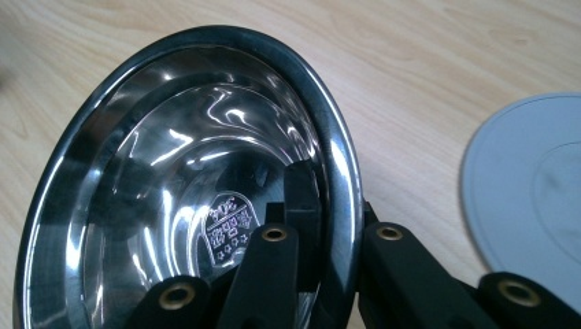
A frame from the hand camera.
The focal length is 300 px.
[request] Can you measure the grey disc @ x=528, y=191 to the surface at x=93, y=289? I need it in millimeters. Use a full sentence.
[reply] Between the grey disc @ x=528, y=191 and the surface at x=93, y=289, the distance is 246 mm.
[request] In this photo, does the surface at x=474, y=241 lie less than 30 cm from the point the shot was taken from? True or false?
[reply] true
